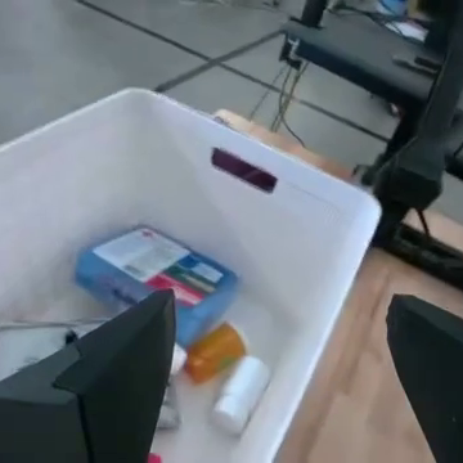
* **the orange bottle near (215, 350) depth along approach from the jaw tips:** 280 mm
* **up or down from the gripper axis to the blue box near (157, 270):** down
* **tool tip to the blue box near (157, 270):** 368 mm
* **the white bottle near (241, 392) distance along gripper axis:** 234 mm
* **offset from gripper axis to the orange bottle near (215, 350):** left 42 mm; down 212 mm
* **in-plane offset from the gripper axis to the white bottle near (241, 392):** left 14 mm; down 229 mm
